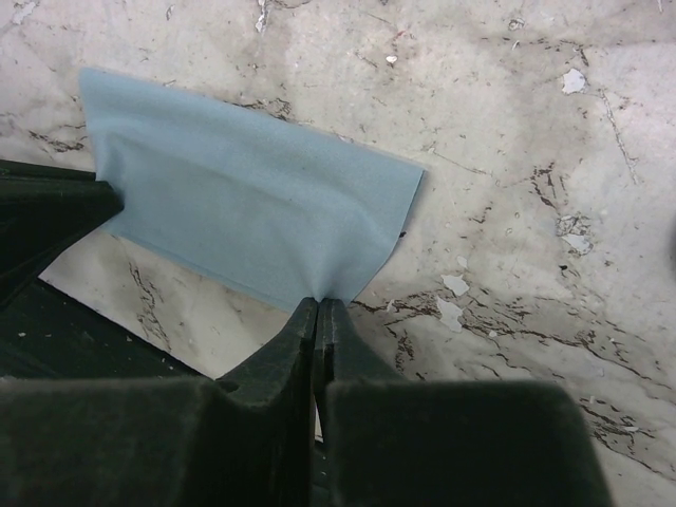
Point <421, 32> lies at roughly 12.4 cm from the camera.
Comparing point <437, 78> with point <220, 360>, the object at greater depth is point <220, 360>.
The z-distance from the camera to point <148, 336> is 18.5 cm.
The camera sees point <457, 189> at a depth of 13.1 cm.
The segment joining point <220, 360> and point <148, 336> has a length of 3.7 cm.
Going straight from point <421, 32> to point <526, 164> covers 5.1 cm.
